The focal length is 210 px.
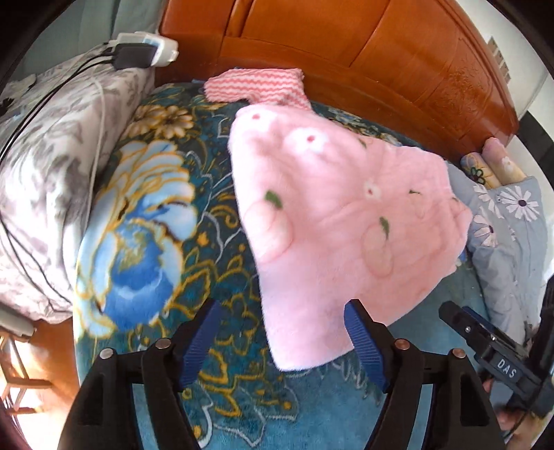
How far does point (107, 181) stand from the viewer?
0.520 ft

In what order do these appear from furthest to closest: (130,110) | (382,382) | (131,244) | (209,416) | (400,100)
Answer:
(400,100)
(130,110)
(131,244)
(209,416)
(382,382)

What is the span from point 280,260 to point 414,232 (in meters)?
0.140

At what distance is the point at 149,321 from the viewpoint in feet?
0.409

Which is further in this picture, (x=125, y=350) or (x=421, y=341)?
(x=421, y=341)

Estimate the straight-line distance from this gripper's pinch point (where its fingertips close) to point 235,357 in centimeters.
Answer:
5.7

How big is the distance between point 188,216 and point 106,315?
111 mm

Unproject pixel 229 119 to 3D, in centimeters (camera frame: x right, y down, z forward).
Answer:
(-7.1, -17.4, 25.8)

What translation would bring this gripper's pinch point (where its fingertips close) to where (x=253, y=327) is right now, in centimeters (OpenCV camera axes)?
(-2.0, 2.9, 2.0)

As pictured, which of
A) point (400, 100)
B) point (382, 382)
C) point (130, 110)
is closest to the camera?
point (382, 382)

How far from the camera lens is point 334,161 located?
0.589ft

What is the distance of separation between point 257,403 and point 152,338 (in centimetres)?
8.8

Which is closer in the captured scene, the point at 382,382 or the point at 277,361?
the point at 382,382

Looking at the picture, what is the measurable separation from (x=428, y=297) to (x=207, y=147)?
0.351 metres

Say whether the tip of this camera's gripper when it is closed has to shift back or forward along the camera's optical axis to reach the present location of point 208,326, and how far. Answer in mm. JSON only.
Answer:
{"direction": "back", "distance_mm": 40}

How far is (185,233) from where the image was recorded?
0.547 ft

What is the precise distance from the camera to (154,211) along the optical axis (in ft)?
0.534

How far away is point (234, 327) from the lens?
5.73 inches

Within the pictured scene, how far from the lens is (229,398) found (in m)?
0.117

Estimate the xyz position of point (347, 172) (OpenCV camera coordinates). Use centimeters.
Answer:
(6.1, -6.4, 17.9)

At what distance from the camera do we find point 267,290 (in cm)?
12.3

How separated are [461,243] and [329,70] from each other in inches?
17.46

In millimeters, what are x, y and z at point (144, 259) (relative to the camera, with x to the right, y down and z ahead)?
(-107, 13, 143)

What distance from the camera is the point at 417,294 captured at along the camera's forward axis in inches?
5.80

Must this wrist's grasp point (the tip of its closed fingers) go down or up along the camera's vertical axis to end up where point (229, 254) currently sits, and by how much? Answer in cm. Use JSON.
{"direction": "up", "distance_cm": 2.5}

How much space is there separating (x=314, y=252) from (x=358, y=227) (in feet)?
0.141

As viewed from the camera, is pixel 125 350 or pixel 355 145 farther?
pixel 355 145
